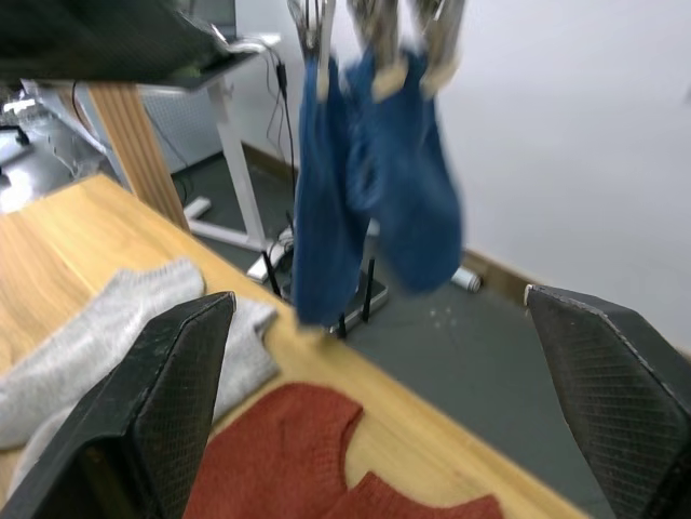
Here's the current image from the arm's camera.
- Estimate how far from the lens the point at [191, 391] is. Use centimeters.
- 7.7cm
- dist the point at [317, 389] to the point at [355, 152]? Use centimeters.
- 15.3cm
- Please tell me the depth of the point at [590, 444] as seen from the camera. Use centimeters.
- 7.9cm
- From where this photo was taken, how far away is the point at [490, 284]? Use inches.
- 46.8in
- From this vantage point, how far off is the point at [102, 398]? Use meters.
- 0.062m
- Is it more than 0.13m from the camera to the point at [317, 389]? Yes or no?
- yes
